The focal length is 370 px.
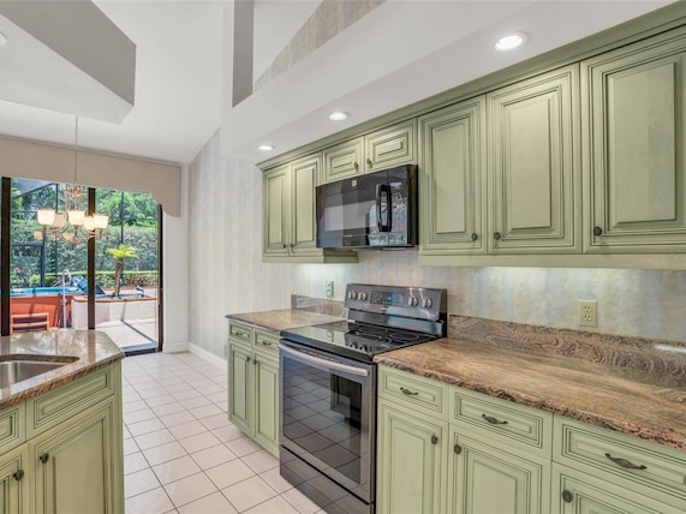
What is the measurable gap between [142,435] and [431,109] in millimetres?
3174

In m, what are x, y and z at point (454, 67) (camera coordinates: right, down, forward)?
(0.49, -0.83, 1.65)

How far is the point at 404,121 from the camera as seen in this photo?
2100mm

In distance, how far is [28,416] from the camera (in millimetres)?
1269

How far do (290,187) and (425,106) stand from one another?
132 centimetres

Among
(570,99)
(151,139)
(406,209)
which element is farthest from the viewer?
(151,139)

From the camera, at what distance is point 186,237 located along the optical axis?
5444 millimetres

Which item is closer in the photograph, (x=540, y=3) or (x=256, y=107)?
(x=540, y=3)

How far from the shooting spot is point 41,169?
419 centimetres

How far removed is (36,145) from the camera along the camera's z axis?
4146 millimetres

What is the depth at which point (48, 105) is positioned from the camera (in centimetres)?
185

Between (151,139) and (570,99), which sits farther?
(151,139)

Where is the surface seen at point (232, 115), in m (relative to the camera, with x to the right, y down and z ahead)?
(-0.88, -1.12, 2.88)

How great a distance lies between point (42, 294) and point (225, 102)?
3.57m

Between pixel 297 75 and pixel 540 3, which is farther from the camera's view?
pixel 297 75

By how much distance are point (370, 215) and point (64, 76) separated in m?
1.64

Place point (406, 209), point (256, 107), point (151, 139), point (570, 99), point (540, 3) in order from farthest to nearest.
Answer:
1. point (151, 139)
2. point (256, 107)
3. point (406, 209)
4. point (570, 99)
5. point (540, 3)

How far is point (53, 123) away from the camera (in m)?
3.85

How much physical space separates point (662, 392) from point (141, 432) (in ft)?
10.9

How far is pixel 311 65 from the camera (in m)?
2.13

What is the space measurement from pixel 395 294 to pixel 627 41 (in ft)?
5.31

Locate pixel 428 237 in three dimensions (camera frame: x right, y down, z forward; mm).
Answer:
(454, -106, 1998)

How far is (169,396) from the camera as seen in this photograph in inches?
146
